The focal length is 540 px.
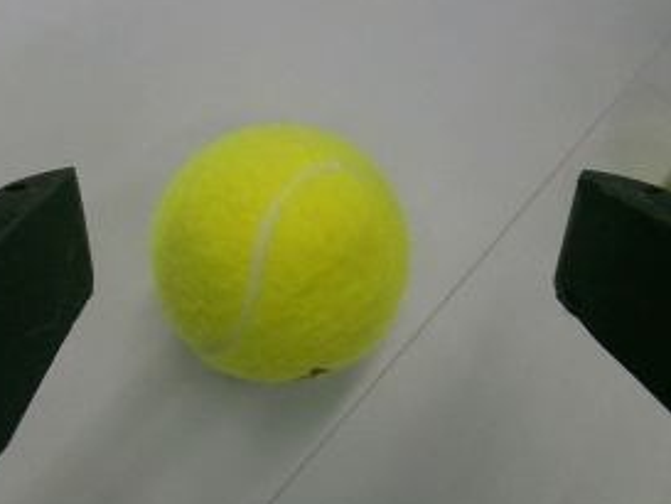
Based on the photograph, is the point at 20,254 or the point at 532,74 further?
the point at 532,74

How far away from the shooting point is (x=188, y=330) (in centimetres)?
12.2

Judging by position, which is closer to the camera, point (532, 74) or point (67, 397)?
point (67, 397)

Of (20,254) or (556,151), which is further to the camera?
(556,151)

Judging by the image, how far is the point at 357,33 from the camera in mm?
210

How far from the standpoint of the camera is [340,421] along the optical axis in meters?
0.16

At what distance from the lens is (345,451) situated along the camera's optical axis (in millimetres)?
160

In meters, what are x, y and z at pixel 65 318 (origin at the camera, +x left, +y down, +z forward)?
(0.044, 0.011, 0.082)

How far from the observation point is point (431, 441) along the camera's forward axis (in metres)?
0.17

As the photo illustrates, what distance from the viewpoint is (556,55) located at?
23.0 centimetres

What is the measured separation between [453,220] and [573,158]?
2.37 inches

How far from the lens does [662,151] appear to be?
0.23m

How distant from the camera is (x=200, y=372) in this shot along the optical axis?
15.7 centimetres

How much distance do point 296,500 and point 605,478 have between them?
0.327ft

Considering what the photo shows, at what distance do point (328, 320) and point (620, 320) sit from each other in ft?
0.18

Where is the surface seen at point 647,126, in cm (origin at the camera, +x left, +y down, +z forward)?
(-12.7, -5.2, 22.8)

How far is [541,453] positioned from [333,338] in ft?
0.32

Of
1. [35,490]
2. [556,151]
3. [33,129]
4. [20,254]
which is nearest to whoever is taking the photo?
[20,254]

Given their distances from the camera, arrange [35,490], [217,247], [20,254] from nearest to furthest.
[20,254] < [217,247] < [35,490]

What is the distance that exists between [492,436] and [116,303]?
0.12 m

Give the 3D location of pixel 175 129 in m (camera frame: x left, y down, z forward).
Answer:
(0.056, -0.043, 0.180)

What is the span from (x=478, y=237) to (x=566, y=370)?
0.173ft

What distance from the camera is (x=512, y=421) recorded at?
17.6 centimetres
